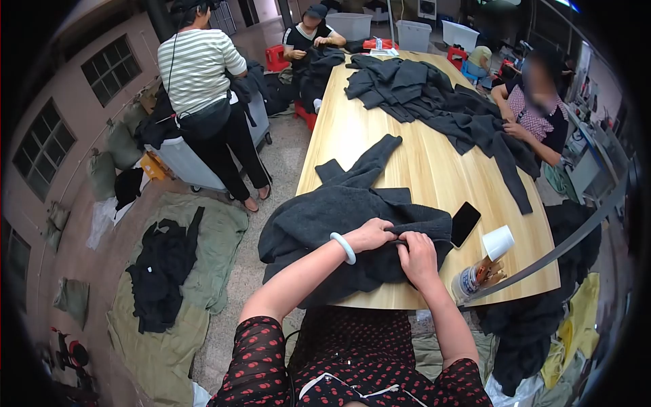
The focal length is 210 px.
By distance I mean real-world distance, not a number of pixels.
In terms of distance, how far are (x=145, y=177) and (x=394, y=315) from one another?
9.529ft

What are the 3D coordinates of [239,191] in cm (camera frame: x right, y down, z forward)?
(-58.0, -11.7, 135.6)

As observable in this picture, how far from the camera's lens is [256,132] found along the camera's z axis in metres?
1.653

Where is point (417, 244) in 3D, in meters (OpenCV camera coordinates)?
(0.175, 0.067, 0.361)

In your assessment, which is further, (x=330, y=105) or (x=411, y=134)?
(x=330, y=105)

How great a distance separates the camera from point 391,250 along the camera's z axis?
422 mm

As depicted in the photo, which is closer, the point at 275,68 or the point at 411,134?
the point at 411,134

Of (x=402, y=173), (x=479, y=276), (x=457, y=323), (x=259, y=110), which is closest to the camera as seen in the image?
(x=457, y=323)

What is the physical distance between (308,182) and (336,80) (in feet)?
2.478

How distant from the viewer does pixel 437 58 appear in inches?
46.28

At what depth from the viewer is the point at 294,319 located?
106.6 centimetres

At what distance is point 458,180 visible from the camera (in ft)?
1.995

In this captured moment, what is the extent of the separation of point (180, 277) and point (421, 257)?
4.889 ft

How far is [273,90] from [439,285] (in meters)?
2.315

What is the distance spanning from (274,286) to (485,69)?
10.046ft

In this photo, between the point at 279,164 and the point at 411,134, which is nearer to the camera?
the point at 411,134

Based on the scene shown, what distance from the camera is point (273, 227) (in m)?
0.576

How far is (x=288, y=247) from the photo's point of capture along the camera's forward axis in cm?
53.7

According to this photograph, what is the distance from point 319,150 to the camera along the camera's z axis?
75.1 cm

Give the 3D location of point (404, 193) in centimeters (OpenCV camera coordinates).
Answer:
(23.2, -4.4, 57.4)

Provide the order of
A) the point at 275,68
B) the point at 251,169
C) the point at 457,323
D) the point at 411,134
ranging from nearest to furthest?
the point at 457,323 < the point at 411,134 < the point at 251,169 < the point at 275,68

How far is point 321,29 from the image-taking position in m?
1.229

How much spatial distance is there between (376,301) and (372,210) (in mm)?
224
